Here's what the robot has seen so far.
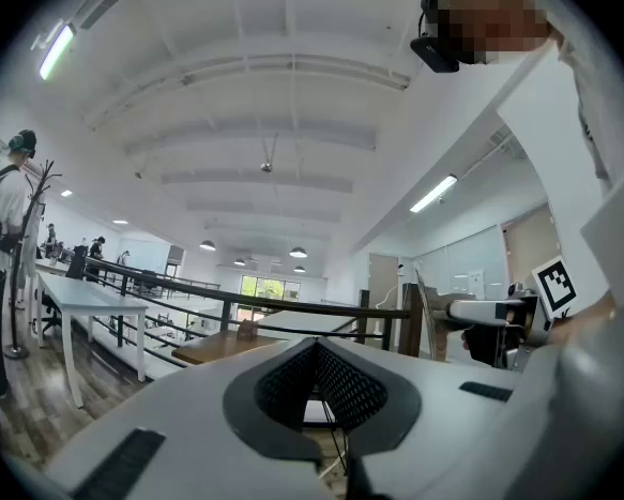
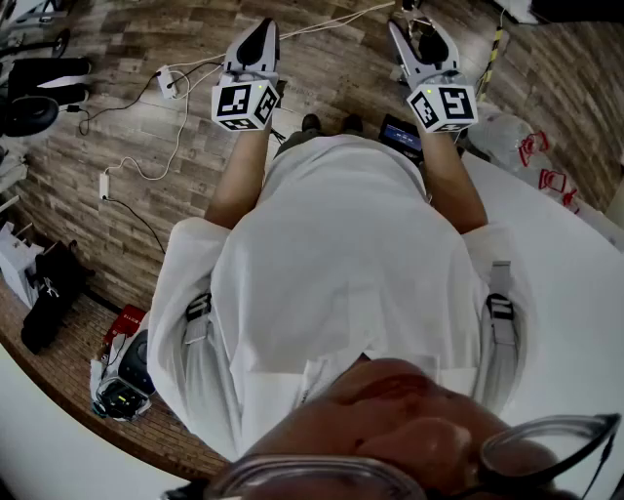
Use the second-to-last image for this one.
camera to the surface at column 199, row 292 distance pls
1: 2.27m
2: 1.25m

2

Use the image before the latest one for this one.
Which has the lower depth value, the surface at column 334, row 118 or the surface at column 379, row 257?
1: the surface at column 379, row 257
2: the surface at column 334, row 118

2

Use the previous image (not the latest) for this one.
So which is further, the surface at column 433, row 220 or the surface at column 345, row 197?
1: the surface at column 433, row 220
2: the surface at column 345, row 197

2

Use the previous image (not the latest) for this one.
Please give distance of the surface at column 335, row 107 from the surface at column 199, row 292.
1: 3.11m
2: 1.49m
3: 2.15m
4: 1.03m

1

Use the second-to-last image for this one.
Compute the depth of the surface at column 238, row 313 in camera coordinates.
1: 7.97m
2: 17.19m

1

